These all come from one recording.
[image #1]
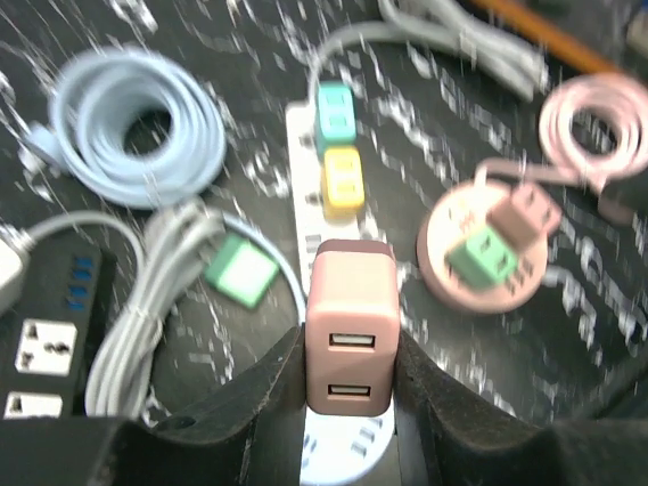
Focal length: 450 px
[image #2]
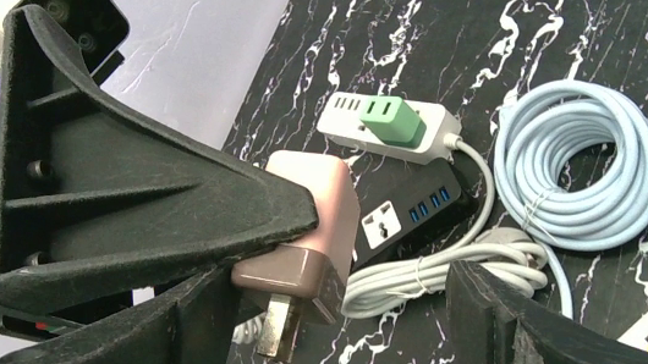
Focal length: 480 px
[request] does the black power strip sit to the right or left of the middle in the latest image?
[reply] Right
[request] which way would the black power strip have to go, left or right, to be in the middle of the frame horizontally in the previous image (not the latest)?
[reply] Right
